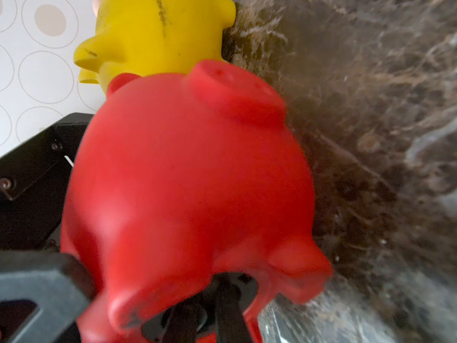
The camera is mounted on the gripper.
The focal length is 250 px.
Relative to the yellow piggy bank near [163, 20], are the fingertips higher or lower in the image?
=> lower
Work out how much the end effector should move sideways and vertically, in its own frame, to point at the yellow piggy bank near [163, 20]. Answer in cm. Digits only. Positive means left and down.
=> 3, -8
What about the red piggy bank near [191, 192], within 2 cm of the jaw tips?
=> no
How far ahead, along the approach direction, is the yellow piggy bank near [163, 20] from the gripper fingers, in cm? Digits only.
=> 12
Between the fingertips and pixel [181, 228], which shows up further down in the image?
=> the fingertips
